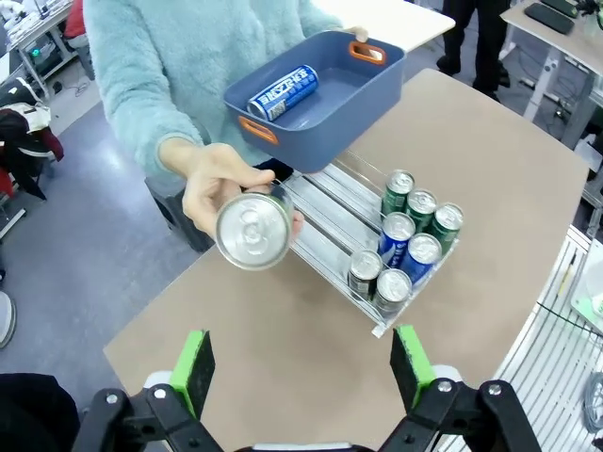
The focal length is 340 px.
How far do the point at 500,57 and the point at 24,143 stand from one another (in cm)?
381.1

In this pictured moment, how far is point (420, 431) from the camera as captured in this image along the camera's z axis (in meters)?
0.08

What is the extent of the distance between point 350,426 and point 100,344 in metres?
1.50

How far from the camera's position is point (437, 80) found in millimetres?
915

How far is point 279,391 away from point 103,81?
618 mm

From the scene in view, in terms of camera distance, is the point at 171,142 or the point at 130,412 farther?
the point at 171,142

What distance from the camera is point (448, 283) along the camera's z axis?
61.2 centimetres

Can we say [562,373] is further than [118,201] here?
No

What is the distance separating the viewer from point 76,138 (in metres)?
2.35

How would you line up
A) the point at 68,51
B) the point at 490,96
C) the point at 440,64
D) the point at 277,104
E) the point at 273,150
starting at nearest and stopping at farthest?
1. the point at 273,150
2. the point at 277,104
3. the point at 490,96
4. the point at 440,64
5. the point at 68,51

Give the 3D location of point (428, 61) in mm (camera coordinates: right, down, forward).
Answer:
(1017, -1363, 2397)

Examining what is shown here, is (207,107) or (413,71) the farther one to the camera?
(413,71)

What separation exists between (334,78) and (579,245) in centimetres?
82.2

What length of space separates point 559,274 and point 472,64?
7.691ft

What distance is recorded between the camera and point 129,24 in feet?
1.49

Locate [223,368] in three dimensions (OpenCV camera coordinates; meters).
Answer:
(-0.145, 0.255, 0.578)

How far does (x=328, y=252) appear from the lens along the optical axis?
0.67 metres

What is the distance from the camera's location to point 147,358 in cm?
59.5

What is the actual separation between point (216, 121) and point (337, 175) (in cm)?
29.5

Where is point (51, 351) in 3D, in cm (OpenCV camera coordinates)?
(-141.2, 68.6, 144.5)

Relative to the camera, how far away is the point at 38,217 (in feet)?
6.41

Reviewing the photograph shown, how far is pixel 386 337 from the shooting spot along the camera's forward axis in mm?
579

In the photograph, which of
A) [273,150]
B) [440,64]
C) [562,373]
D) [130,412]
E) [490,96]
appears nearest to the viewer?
[130,412]
